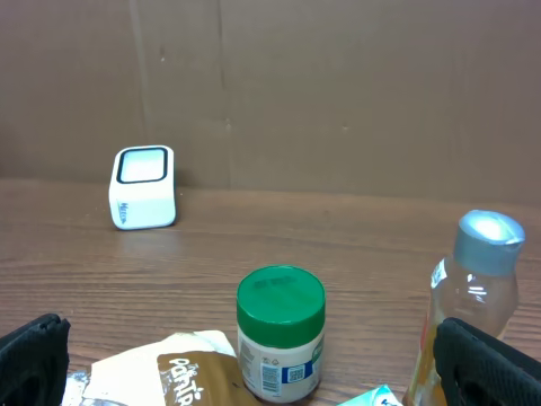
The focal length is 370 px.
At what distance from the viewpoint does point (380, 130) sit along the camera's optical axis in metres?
0.568

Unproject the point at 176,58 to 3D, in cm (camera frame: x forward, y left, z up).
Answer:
(57.6, 15.1, 23.1)

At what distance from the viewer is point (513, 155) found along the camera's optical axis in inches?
21.61

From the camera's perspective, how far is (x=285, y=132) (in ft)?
1.956

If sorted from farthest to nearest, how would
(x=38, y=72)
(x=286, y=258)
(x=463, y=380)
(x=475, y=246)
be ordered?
(x=38, y=72) > (x=286, y=258) > (x=475, y=246) > (x=463, y=380)

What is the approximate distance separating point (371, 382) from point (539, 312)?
0.199 metres

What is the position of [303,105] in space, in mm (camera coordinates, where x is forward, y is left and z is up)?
(573, -51, 153)

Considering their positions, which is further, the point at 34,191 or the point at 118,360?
the point at 34,191

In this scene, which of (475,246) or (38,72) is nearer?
(475,246)

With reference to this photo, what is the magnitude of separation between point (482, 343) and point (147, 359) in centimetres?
24.6

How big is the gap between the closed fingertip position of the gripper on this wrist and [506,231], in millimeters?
154

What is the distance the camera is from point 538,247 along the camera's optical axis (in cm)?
46.9

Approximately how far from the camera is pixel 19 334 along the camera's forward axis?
3.03 inches

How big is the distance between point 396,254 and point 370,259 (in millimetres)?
37

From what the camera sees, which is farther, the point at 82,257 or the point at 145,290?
the point at 82,257

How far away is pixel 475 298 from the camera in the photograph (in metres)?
0.196

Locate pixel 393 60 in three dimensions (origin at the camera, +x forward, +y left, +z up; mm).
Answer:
(525, -176, 204)

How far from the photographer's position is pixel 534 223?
1.714 feet

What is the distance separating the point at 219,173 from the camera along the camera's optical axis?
64.8 centimetres

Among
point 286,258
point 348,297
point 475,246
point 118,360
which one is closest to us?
point 475,246

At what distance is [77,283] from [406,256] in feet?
1.281

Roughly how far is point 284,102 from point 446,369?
526mm

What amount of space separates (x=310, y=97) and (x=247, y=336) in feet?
1.355

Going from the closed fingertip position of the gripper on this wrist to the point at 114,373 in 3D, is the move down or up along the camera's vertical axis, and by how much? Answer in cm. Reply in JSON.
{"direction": "down", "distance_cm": 8.8}

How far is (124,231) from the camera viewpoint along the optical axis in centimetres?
51.7

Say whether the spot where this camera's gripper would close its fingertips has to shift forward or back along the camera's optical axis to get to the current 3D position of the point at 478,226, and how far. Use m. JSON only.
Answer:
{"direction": "forward", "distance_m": 0.099}

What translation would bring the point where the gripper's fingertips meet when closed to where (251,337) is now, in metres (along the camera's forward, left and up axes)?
(0.153, 0.010, -0.057)
